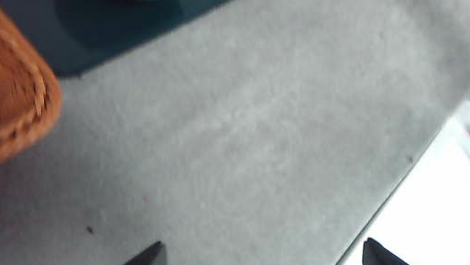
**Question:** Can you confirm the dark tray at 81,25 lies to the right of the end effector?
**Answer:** No

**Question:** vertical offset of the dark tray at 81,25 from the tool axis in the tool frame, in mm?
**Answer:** Up: 48 millimetres

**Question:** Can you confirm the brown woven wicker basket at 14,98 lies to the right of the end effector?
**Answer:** No

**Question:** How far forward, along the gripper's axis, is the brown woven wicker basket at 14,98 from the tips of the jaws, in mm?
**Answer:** 159 millimetres

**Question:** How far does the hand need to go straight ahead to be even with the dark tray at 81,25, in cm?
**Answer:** 26.0 centimetres

